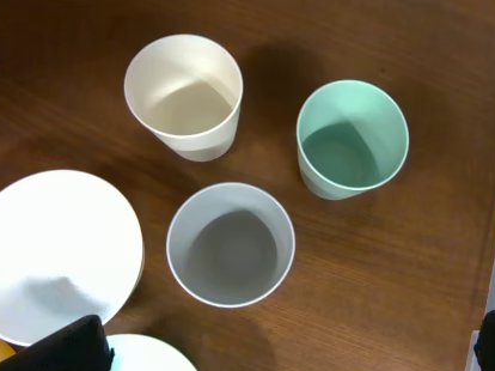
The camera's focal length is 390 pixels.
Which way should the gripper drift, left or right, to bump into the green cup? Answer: right
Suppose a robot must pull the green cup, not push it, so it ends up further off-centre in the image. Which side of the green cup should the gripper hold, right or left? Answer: right
